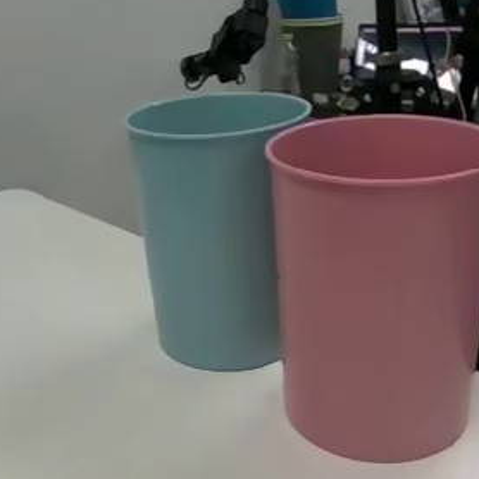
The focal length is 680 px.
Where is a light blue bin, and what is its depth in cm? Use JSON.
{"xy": [202, 181], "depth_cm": 53.7}
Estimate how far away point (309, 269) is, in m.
0.46
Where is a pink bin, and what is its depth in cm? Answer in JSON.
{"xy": [383, 254], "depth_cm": 41.9}
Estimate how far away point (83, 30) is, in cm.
174.5
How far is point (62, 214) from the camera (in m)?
1.02
